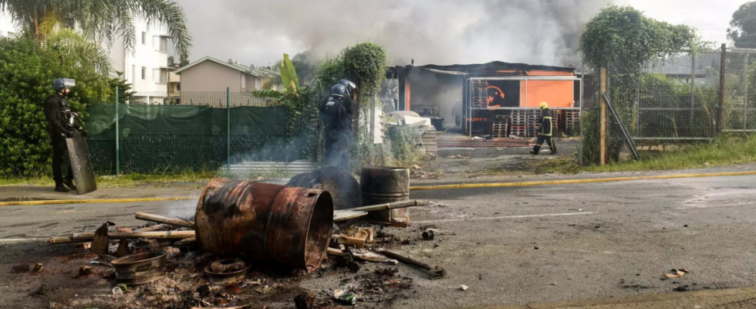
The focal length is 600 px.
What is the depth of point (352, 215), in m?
6.20
